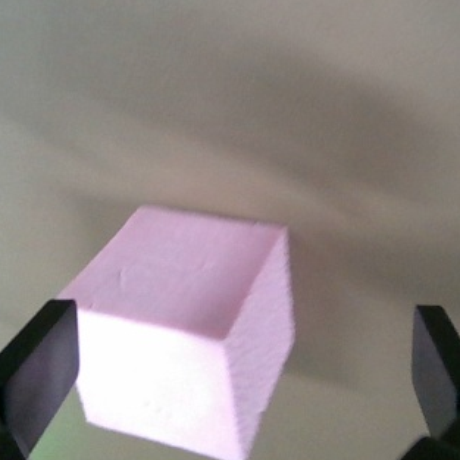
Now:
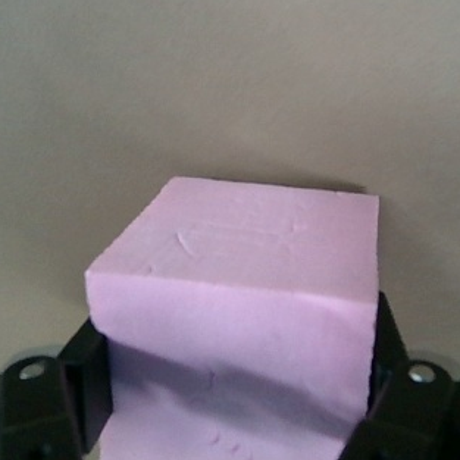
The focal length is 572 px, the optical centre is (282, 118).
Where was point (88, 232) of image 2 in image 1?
[91, 229]
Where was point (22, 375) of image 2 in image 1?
on the gripper
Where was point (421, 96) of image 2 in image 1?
[315, 137]
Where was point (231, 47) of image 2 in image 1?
[165, 100]
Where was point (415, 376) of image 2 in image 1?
on the gripper
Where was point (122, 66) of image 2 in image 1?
[91, 113]
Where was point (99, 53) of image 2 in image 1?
[73, 104]
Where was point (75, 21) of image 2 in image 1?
[52, 80]
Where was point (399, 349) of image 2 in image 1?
on the gripper
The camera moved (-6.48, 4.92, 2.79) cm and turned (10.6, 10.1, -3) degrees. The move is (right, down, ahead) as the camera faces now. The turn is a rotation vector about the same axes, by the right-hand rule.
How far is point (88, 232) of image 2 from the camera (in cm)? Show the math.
Match in image 1: (91, 229)
Lens distortion: small
Corrected for the turn = (91, 229) rotated by (-10.6, -10.1, 3) degrees = (-54, 344)
Shift in x = -54 - 88 = -142 px
Pixels from centre = -54 - 282 = -336 px
Depth = (focal length · move right - pixels from centre · move ahead) / shift = (572 · (-6.48) - (-336) · 2.79) / (-142) = (-3706.56 - (-937.44)) / (-142) = -2769.12 / (-142) = 19.5 cm
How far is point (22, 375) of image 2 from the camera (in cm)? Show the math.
Match in image 1: it moves with the camera, so can't triangulate
Estimated depth ≈ 11.0 cm
